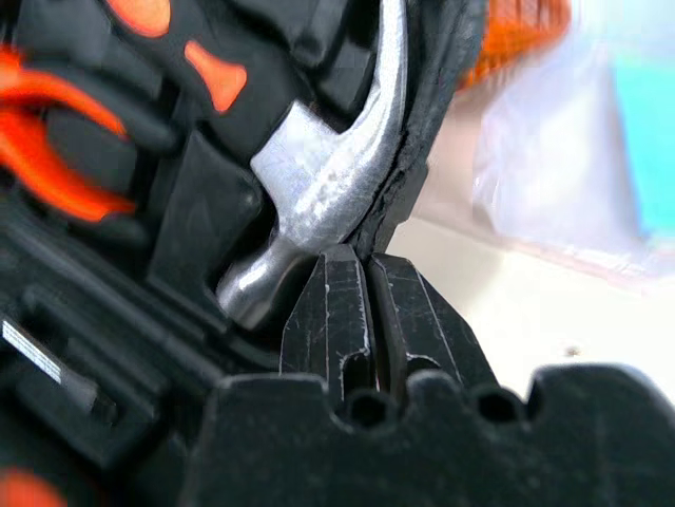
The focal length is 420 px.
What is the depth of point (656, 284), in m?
0.207
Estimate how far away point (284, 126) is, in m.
0.118
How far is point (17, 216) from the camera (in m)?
0.156
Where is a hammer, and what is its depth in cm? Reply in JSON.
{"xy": [322, 174], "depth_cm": 11.5}
